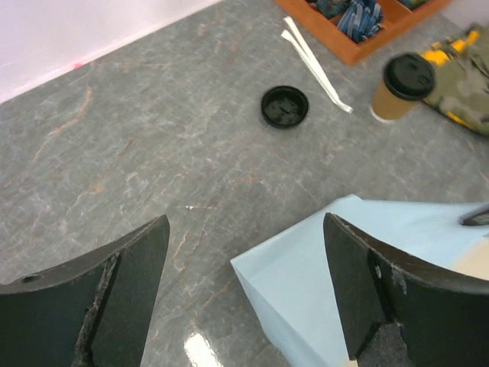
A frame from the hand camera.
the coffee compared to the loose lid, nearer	the coffee
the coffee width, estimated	73 millimetres
